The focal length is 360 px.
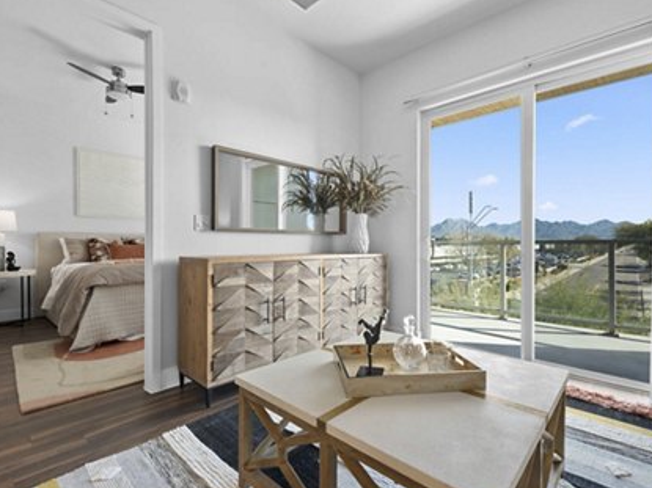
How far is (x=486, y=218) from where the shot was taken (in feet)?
9.42

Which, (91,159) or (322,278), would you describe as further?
(91,159)

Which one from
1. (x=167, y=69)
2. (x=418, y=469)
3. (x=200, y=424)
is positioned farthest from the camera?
(x=167, y=69)

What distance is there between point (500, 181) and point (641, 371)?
1.60 m

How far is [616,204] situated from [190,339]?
115 inches

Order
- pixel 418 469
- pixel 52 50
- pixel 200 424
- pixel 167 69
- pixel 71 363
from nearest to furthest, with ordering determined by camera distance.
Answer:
pixel 418 469 < pixel 200 424 < pixel 167 69 < pixel 71 363 < pixel 52 50

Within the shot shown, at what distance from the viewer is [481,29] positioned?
2.71 m

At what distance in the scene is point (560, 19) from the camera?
2334 millimetres

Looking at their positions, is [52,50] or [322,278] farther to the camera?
[52,50]

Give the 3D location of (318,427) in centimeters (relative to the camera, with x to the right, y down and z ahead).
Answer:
(-2, 52, 101)

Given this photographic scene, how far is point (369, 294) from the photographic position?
3.13 metres

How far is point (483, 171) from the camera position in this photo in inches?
114

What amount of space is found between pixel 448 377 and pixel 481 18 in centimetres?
278

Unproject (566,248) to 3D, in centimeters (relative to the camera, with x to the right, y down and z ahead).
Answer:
(176, 3, 253)

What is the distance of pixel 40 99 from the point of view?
175 inches

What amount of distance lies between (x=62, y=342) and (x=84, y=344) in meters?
0.53

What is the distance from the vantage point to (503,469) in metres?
0.78

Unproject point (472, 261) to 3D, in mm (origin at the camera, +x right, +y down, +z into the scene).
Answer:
(1258, 147, 2992)

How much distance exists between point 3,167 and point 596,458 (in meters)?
5.96

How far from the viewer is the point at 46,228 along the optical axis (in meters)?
4.62

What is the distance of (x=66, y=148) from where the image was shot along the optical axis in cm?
473

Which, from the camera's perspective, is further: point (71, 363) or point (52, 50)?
point (52, 50)

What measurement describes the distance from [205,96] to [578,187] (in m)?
2.71
